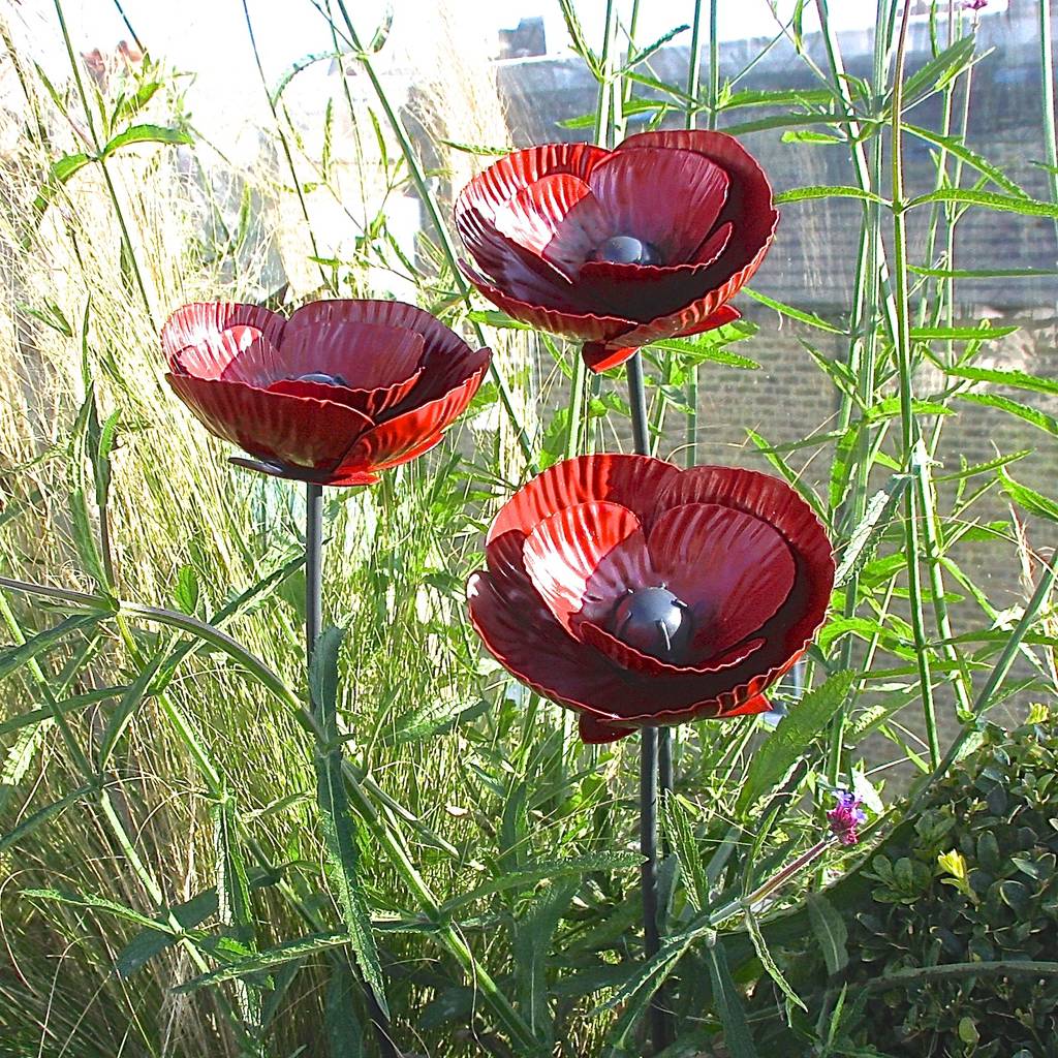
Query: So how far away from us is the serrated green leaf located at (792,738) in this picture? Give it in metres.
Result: 0.731m
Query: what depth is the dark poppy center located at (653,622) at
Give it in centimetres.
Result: 63.5cm
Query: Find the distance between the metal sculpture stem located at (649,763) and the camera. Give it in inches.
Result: 26.0in
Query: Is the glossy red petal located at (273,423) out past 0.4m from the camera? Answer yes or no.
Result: yes
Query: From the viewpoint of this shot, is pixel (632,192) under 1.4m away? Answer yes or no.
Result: yes
